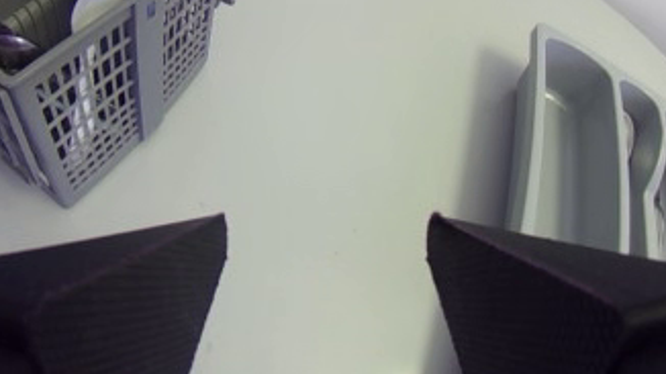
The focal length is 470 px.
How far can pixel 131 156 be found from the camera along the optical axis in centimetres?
26.2

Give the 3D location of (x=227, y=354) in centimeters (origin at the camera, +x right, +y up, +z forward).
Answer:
(-5.3, -8.9, 22.7)

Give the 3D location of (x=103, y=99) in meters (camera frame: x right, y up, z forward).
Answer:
(-0.109, 0.038, 0.199)

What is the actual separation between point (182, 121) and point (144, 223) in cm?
7.3

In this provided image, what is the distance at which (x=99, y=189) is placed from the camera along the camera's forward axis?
9.69 inches

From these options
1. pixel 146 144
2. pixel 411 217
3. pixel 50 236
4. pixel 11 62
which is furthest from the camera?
pixel 411 217

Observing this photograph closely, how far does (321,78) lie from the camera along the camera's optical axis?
331mm

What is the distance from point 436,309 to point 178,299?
0.690 feet

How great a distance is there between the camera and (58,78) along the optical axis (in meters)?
0.158

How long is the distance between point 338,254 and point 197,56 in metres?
0.151

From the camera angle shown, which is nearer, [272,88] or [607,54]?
[272,88]

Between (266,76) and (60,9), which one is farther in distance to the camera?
(266,76)

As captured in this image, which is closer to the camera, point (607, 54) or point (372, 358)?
point (372, 358)

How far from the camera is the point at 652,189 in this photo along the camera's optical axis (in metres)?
0.336

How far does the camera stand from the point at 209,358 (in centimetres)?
22.3

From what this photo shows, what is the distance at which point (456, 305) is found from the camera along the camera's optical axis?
101 mm

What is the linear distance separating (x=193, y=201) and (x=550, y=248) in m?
0.219

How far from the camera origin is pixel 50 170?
19.2cm

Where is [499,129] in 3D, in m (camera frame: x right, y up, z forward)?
(0.135, 0.043, 0.357)

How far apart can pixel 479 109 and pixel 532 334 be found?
12.46 inches

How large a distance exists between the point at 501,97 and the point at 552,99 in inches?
2.28

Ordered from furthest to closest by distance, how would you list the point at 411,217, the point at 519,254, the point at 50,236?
1. the point at 411,217
2. the point at 50,236
3. the point at 519,254

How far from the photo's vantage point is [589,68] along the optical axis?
355 mm
